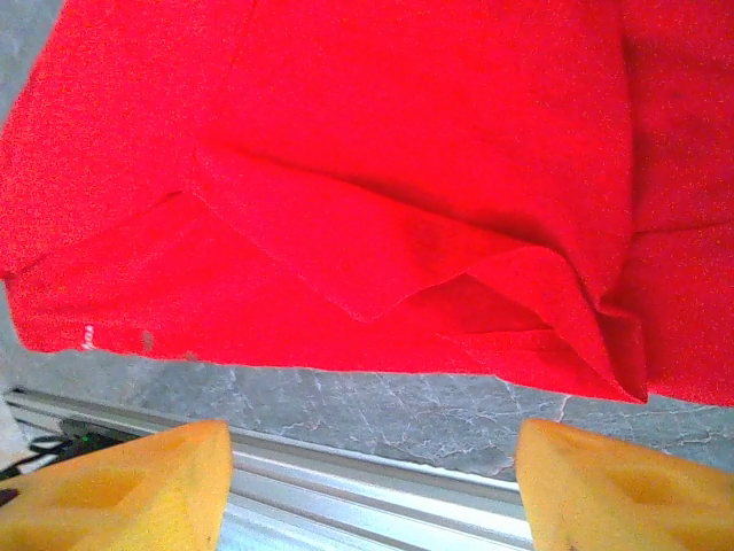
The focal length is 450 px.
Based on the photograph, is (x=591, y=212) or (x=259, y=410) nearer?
(x=591, y=212)

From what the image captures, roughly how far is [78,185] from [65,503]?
0.825ft

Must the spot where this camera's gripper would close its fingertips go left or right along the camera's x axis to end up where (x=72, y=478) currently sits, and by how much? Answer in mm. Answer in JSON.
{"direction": "left", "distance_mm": 46}

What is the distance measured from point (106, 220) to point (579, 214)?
0.269 metres

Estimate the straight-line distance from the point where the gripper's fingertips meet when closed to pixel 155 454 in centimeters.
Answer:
4.1

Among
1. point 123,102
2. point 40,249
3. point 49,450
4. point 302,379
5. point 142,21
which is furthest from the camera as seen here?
point 49,450

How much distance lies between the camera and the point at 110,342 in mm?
355

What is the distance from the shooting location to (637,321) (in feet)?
0.431

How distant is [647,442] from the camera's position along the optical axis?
0.545 feet

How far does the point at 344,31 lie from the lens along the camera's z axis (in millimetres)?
145

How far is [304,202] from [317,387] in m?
0.127

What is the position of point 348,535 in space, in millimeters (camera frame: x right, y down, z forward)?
(-16, 177, 298)

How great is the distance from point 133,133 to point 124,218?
0.069 meters

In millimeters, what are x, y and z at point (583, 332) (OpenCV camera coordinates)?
(64, 18, 135)

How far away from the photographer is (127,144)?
0.729ft

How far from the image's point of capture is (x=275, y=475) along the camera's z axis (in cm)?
32.3

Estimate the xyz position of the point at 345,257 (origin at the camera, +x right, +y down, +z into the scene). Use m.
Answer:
(-0.010, -0.005, 0.168)

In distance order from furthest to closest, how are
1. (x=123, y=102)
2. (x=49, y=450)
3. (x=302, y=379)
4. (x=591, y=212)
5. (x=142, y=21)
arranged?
(x=49, y=450), (x=302, y=379), (x=123, y=102), (x=142, y=21), (x=591, y=212)

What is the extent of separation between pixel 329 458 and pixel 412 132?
212mm

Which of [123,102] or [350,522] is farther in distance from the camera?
[350,522]

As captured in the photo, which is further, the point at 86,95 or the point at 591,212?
the point at 86,95

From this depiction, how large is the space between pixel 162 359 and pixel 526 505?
1.071 feet

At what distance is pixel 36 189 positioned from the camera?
0.960 feet

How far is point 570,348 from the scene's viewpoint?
143mm

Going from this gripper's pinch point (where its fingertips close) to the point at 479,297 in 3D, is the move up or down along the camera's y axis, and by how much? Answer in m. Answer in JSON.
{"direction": "up", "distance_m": 0.026}

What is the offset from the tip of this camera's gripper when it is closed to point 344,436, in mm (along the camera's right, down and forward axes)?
(-16, 61, 168)

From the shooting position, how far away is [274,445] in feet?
1.009
